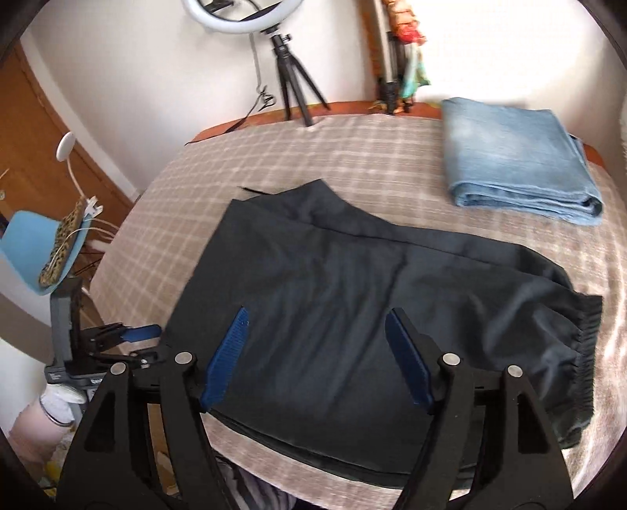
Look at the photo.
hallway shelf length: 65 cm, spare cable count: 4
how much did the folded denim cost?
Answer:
Can't tell from a photo.
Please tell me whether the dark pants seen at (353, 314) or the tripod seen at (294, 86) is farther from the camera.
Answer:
The tripod
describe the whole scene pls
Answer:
A dark garment with a gathered elastic edge is spread over a beige plaid tablecloth, with black gripper fingers with blue pads in front of it. Folded light-blue denim sits at the back right, and a ring light on a small black tripod stands near the white wall. On the left there's a blue chair, a wooden door, and a second gripper with a gloved hand near it.
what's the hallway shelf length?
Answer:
65 cm
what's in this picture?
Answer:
A gripper's-eye view of a dark garment laid on a plaid-covered table, with folded light-blue denim and a small black tripod near the back edge.
